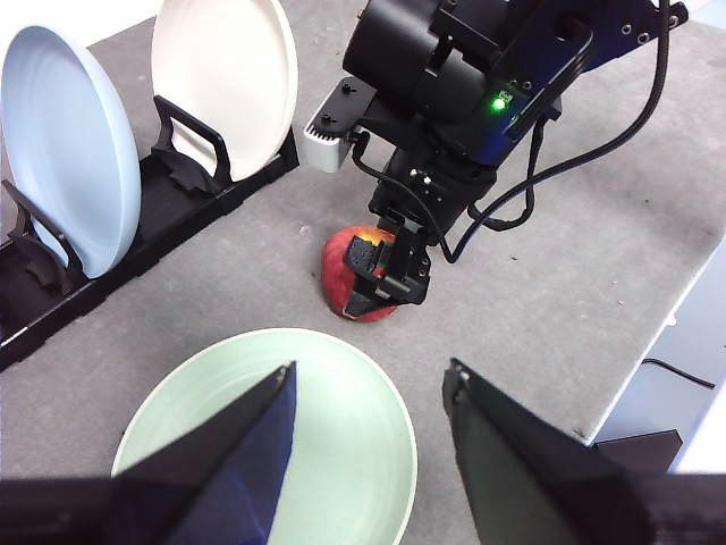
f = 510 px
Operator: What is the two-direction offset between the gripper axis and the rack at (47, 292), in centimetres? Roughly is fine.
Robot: left 28 centimetres, down 10 centimetres
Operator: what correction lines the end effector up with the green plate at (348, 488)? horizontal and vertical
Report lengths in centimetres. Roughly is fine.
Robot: left 2 centimetres, down 19 centimetres
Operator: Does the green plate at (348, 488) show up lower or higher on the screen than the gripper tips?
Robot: lower
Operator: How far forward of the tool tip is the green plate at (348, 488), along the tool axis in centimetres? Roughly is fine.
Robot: 16 centimetres
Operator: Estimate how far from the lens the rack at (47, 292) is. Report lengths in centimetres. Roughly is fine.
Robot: 45 centimetres
